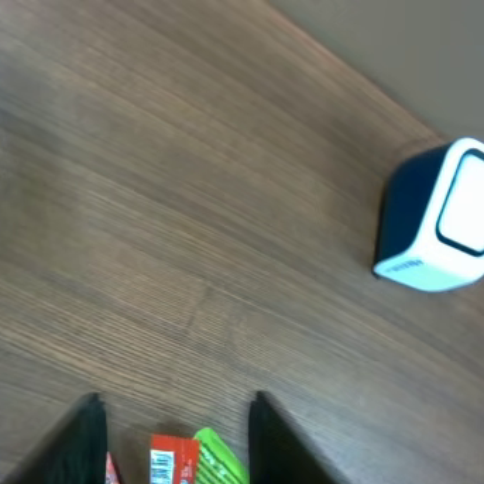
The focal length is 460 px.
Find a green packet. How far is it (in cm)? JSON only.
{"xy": [222, 477], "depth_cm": 32.5}
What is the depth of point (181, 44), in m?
0.393
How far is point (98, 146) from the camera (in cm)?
35.0
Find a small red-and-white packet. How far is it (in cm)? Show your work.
Pixel: (174, 450)
Endpoints: (149, 470), (194, 473)
Apparent span = sqrt((194 - 149)^2 + (473 - 470)^2) = 45 px
True span: about 3.1 cm
Depth = focal length * true span / apparent span = 460 * 3.1 / 45 = 31.7 cm
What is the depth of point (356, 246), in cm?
43.4
